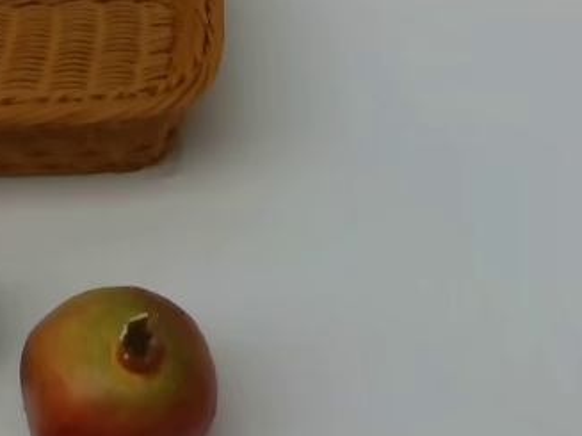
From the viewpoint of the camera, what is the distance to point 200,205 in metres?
0.525

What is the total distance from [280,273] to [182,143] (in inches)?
4.17

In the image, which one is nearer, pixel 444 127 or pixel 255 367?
pixel 255 367

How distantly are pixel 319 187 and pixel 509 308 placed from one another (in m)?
0.116

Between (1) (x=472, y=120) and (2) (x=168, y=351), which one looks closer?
(2) (x=168, y=351)

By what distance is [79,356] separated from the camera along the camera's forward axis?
0.388 m

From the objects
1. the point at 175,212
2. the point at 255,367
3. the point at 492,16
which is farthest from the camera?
the point at 492,16

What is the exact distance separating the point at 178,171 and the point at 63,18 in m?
0.168

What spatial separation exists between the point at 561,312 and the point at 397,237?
0.083 m

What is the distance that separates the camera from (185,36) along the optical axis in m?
0.555

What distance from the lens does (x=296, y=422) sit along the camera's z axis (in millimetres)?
434

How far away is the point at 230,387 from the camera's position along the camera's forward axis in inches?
17.68

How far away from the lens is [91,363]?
0.386m

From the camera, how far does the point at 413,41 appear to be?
607 mm

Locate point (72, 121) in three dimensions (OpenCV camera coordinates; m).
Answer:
(-0.098, -0.043, 0.484)

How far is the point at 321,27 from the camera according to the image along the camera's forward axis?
24.47 inches

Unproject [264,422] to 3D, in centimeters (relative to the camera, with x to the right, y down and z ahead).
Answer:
(-1.1, 8.4, 43.5)

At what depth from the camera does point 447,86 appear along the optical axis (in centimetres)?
57.8

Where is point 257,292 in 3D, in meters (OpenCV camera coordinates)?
(-0.015, 0.034, 0.484)

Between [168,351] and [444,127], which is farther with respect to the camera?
[444,127]

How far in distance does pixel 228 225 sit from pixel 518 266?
0.452 ft

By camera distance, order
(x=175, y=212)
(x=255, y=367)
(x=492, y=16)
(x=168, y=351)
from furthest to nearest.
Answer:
(x=492, y=16), (x=175, y=212), (x=255, y=367), (x=168, y=351)

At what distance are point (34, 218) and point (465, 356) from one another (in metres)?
0.220
